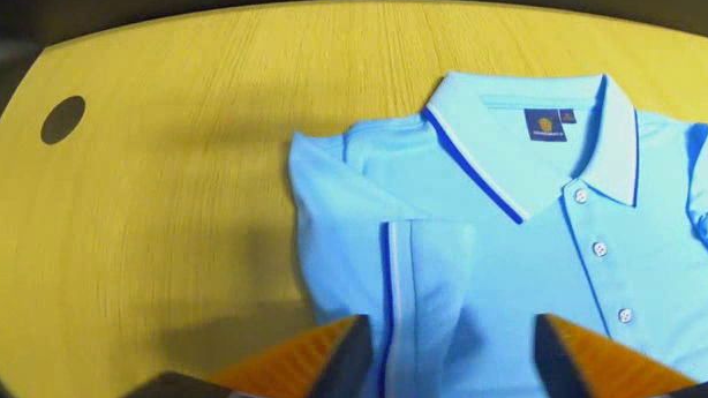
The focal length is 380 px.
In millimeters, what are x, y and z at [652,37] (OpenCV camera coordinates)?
(347, -220, 294)

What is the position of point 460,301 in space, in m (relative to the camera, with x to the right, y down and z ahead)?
(0.052, 0.062, 0.180)

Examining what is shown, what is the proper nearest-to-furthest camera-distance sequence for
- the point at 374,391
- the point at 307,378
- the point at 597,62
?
the point at 307,378 → the point at 374,391 → the point at 597,62

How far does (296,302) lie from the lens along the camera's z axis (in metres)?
0.19

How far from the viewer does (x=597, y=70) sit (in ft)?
0.87

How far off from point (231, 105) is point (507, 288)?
0.787ft

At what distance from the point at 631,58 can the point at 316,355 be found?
404 millimetres

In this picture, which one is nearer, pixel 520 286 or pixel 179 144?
pixel 520 286

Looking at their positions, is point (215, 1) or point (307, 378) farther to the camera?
point (215, 1)

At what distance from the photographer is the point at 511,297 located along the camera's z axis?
17.8 cm

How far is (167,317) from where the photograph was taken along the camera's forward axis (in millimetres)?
193

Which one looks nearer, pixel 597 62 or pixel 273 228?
pixel 273 228

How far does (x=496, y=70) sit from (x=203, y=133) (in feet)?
0.79

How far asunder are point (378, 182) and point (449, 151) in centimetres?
5.1

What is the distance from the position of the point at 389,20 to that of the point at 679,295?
35.4cm

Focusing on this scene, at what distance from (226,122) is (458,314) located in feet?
0.70

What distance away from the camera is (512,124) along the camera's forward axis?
23.3cm

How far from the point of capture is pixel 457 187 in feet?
0.70

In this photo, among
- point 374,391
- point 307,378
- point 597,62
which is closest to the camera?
point 307,378

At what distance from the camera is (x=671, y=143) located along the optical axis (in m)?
0.21

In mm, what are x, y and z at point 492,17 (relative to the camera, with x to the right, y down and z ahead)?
(129, -205, 306)

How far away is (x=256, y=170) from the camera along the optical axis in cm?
23.9

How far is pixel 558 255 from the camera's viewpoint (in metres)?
0.19
